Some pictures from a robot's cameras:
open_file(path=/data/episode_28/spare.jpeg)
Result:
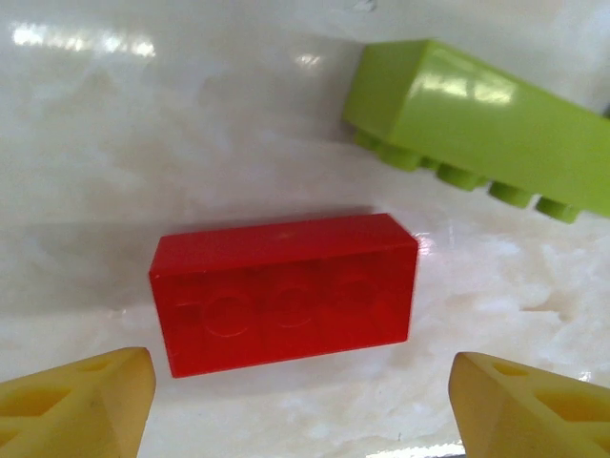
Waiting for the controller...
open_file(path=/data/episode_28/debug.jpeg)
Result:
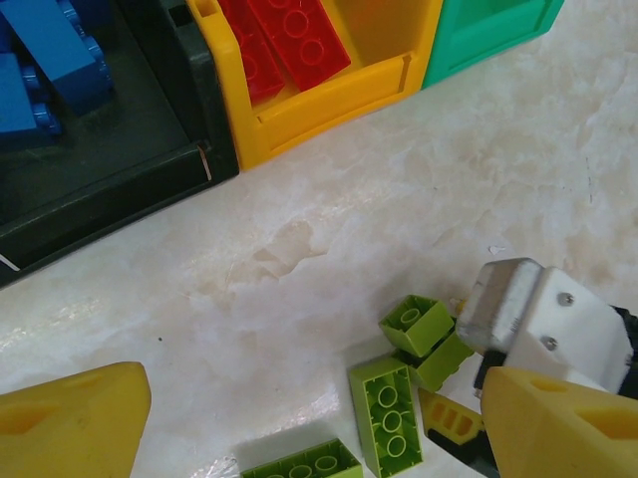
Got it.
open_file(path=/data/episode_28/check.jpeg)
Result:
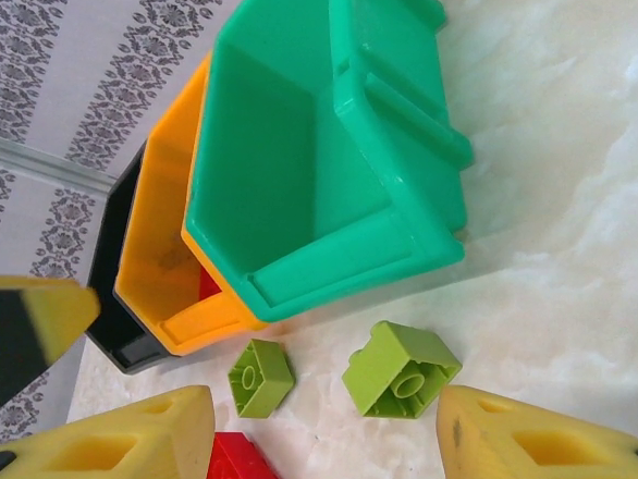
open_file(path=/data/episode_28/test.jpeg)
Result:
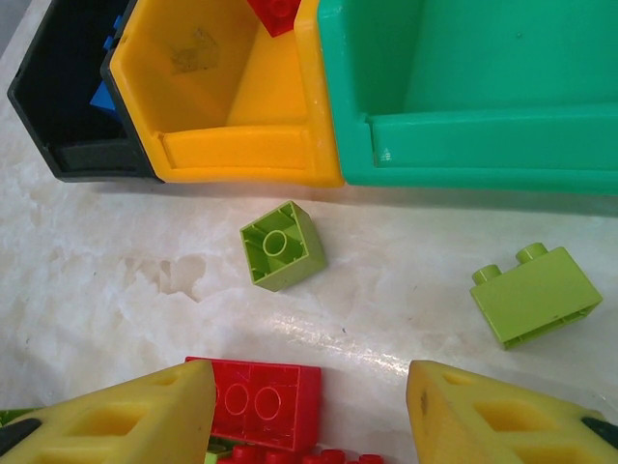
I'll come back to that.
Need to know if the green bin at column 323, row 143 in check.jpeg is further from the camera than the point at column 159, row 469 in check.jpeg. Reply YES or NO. YES
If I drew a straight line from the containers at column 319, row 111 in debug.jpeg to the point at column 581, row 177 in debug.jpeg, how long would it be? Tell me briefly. The distance is about 0.254 m.
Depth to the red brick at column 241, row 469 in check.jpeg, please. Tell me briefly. The camera is 0.226 m from the red brick at column 241, row 469 in check.jpeg.
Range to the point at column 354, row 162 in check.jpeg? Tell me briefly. 0.252 m from the camera.
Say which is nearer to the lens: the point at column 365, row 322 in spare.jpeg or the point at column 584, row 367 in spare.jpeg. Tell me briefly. Should be the point at column 365, row 322 in spare.jpeg.
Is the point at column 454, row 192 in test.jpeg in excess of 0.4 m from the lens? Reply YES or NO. NO
